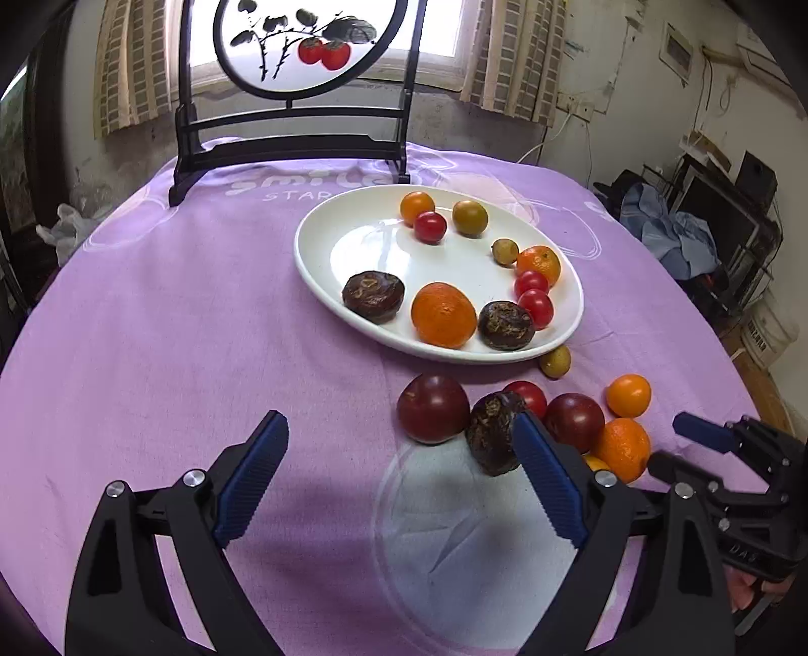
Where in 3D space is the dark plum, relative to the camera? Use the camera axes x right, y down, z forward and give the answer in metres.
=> (0.017, 0.038, 0.153)
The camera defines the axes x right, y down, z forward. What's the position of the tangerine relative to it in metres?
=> (0.133, 0.070, 0.141)
